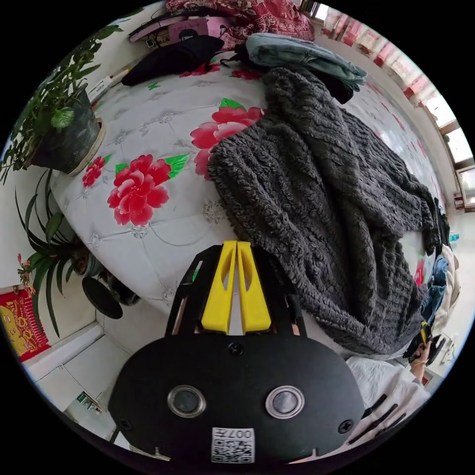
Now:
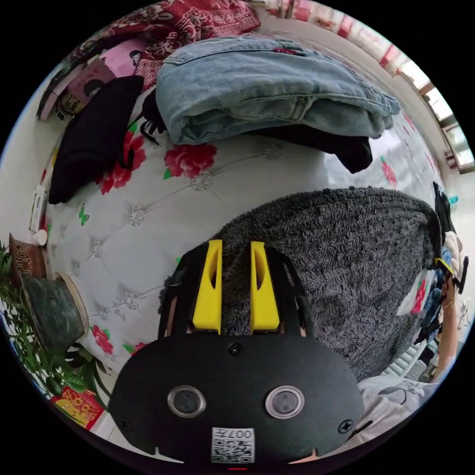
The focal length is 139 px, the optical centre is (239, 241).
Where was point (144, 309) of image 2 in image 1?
[170, 142]
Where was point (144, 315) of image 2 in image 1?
[166, 147]
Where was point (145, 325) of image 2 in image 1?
[159, 157]
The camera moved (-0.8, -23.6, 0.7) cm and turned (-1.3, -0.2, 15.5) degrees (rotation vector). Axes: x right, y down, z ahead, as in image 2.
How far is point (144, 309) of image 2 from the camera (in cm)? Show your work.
Same point in image 1: (170, 142)
Lens distortion: too large to triangulate
Depth ≈ 17.0 cm
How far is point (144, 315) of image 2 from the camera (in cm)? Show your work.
Same point in image 1: (166, 147)
Lens distortion: too large to triangulate
Depth ≈ 17.0 cm
